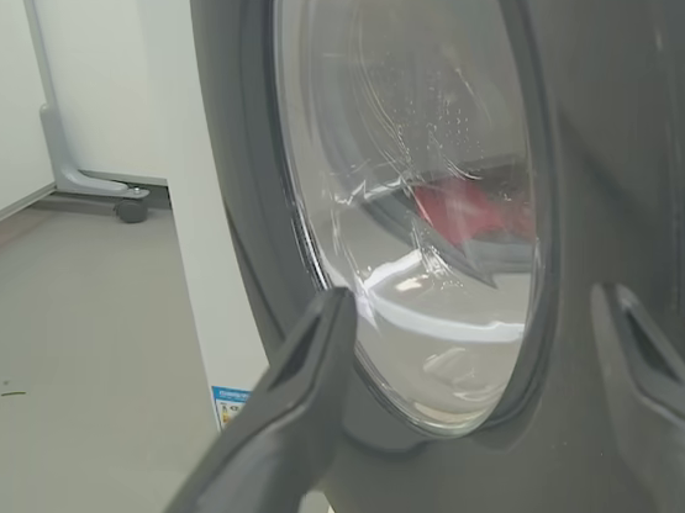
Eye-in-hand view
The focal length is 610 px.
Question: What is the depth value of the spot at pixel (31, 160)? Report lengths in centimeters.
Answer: 126.3 centimeters from the camera.

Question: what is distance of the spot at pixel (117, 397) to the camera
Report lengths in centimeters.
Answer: The spot at pixel (117, 397) sits about 85.4 centimeters away.

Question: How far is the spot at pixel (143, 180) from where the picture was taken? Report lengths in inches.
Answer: 52.2 inches, roughly.

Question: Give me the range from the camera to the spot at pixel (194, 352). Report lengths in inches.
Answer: Somewhere near 36.7 inches.

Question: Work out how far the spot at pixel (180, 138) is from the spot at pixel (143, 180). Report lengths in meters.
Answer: About 0.854 meters apart.

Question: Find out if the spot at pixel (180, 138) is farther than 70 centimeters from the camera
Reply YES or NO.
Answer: NO

